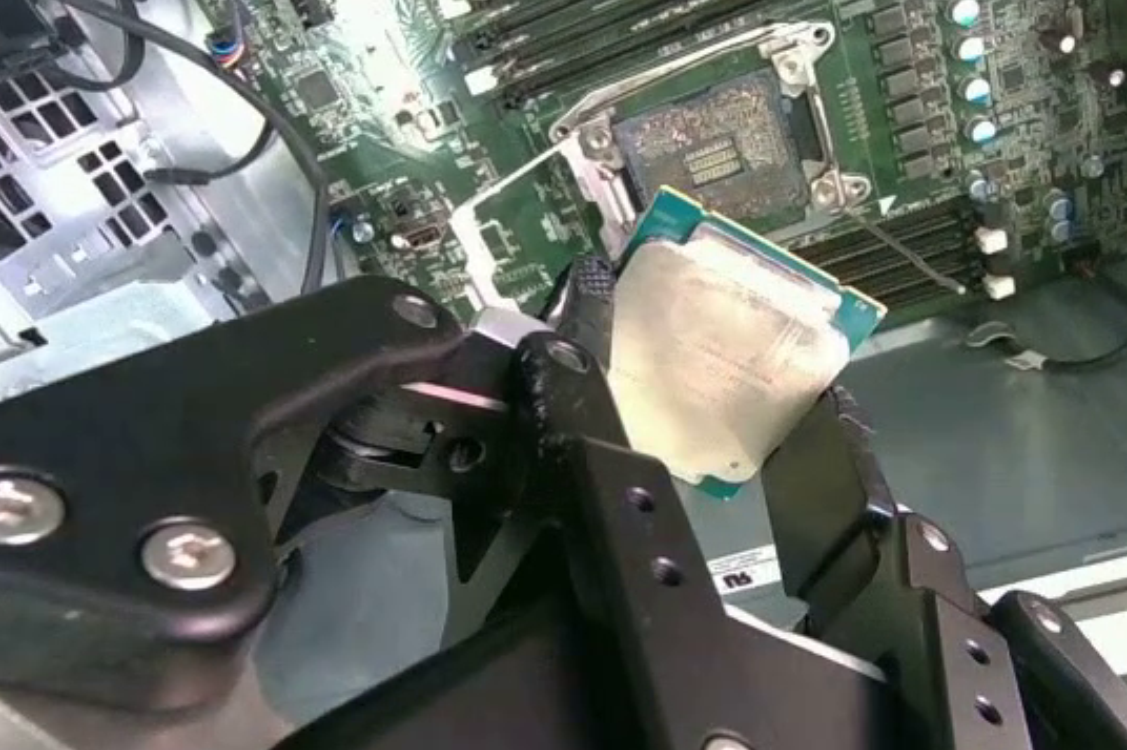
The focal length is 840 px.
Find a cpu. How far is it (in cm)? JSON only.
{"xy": [728, 358], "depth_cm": 14.5}
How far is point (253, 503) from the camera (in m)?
0.068
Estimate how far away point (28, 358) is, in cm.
25.9
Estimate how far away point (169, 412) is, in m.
0.071
